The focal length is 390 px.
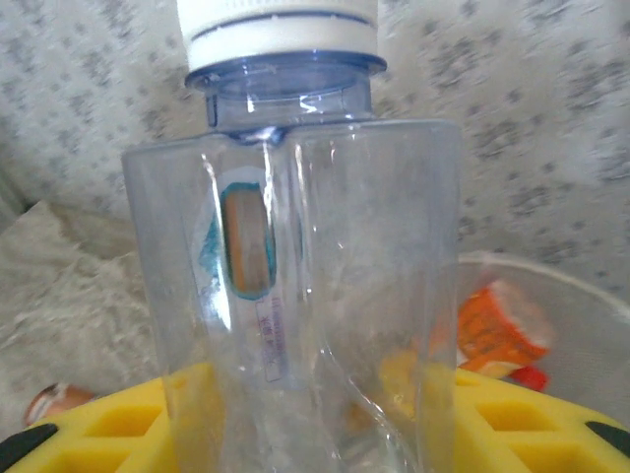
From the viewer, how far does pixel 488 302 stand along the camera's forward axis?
0.264 m

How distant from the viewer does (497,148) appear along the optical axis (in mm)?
380

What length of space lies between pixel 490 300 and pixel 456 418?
219 millimetres

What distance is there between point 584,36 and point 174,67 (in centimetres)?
39.1

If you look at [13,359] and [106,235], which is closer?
[13,359]

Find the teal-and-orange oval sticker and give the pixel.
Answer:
(246, 241)

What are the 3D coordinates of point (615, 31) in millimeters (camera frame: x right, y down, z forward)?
(225, -154, 286)

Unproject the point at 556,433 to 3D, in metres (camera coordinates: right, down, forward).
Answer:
(0.038, 0.031, 0.060)

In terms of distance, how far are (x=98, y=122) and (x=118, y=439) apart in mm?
575

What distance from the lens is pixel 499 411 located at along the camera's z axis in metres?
0.071

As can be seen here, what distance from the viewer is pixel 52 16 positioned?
0.429 meters

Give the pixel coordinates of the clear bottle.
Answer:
(325,296)

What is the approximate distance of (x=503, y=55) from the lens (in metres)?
0.320

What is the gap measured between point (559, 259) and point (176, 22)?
0.503 metres

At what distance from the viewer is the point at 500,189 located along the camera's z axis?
413 mm

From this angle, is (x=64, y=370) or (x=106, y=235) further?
(x=106, y=235)

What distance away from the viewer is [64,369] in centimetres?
51.5

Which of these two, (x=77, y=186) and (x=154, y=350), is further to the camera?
(x=77, y=186)

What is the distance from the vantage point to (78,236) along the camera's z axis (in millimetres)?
671
